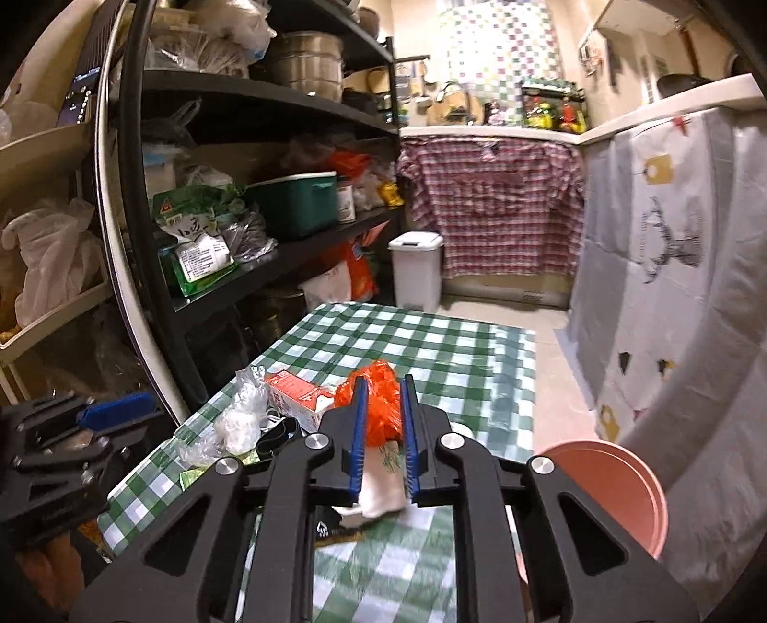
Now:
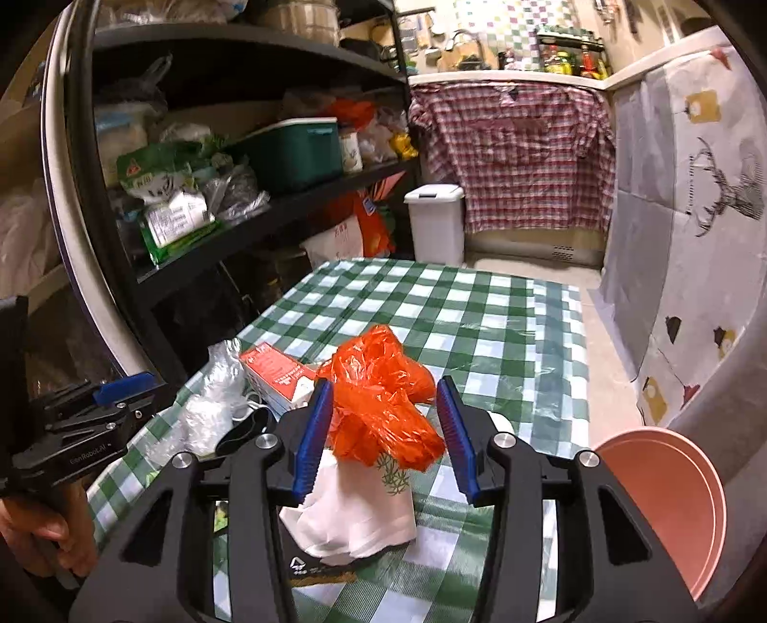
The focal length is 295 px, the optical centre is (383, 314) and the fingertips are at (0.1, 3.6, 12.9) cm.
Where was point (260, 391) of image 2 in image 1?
[281, 407]
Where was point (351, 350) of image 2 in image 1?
[361, 376]
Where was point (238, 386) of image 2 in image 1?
[265, 402]
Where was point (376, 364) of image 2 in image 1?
[379, 385]
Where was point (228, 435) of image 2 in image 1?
[263, 438]
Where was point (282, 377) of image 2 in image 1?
[304, 396]
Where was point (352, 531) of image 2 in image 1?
[364, 496]
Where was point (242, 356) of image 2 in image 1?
[267, 379]
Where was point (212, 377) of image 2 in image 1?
[242, 394]
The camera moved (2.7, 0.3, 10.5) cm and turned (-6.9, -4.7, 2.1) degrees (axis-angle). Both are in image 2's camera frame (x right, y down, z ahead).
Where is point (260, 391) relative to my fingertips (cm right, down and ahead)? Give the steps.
Same point in image 1: (281, 407)
Lens distortion: small
Without the rotation = (281, 407) rotated by (6.9, 4.7, -2.1) degrees = (313, 370)
Disparity in x = 313 - 260 = 53 px
Pixels from centre = 313 - 383 = -70 px
Depth = (focal length * move right - pixels from centre * move ahead) / disparity = (295 * 2.7 - (-70) * 10.5) / 53 = (796.5 - (-735)) / 53 = 1531.5 / 53 = 28.9 cm
Right of the camera ≈ -13.2 cm
Down from the camera ≈ 8.3 cm
From the fingertips = (right, down, depth) - fingertips = (-13.2, 8.3, 28.9) - (0.1, 3.6, 12.9) = (-13.3, 4.7, 16.0) cm
Between the fingers? no
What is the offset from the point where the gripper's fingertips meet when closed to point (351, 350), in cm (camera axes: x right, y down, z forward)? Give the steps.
Same point in image 1: (361, 376)
Lens distortion: small
Without the rotation = (361, 376) rotated by (6.9, 4.7, -2.1) degrees = (387, 340)
Disparity in x = 387 - 351 = 36 px
Pixels from centre = 387 - 383 = 4 px
Depth = (focal length * move right - pixels from centre * move ahead) / disparity = (295 * 2.7 - 4 * 10.5) / 36 = (796.5 - 42) / 36 = 754.5 / 36 = 21.0 cm
Right of the camera = (x - centre x) * depth / focal length = (351 - 383) * 21.0 / 295 = -2.3 cm
Down from the camera = (y - centre y) * depth / focal length = (350 - 314) * 21.0 / 295 = 2.6 cm
From the fingertips = (right, down, depth) - fingertips = (-2.3, 2.6, 21.0) - (0.1, 3.6, 12.9) = (-2.4, -1.0, 8.1) cm
Between the fingers? no
